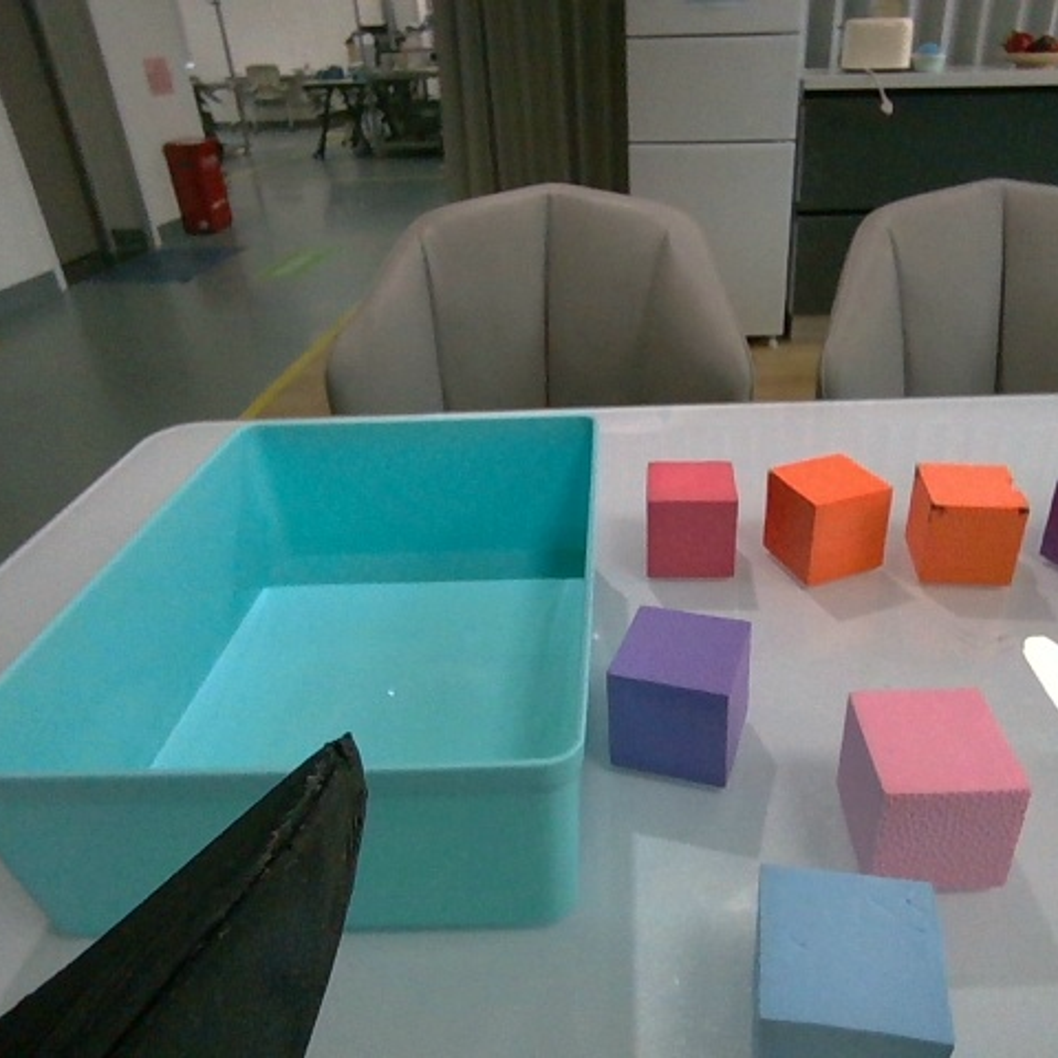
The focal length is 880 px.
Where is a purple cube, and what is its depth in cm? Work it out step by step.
Pixel: (679, 693)
Opposite edges: (663, 777), (689, 613)
Apparent span = √((689 - 663)² + (777 - 613)²) = 166 px
True span ≈ 8.1 cm
Depth = focal length × true span / apparent span = 880 × 8.1 / 166 = 42.9 cm
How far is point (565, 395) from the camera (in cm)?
102.2
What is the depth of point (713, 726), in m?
0.407
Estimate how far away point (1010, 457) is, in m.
0.744
